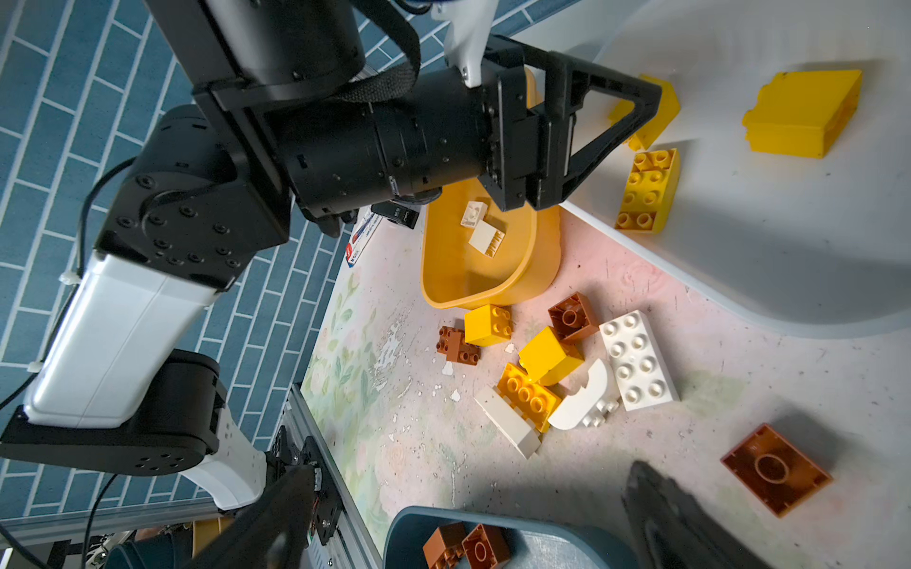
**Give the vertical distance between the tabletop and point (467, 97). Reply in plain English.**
It's 19.6 centimeters up.

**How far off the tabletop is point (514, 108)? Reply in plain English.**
Its height is 18.1 centimeters.

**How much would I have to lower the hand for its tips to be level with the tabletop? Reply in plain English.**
The tips are 19.9 centimeters up.

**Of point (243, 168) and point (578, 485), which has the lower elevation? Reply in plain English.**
It's point (578, 485).

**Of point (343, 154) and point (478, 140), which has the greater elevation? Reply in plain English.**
It's point (343, 154).

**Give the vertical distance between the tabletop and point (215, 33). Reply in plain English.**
Its height is 28.3 centimeters.

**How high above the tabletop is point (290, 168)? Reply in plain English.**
It's 24.9 centimeters up.

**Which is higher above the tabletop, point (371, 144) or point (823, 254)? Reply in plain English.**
Point (371, 144) is higher.

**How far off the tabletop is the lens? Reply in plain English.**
It's 27.2 centimeters up.

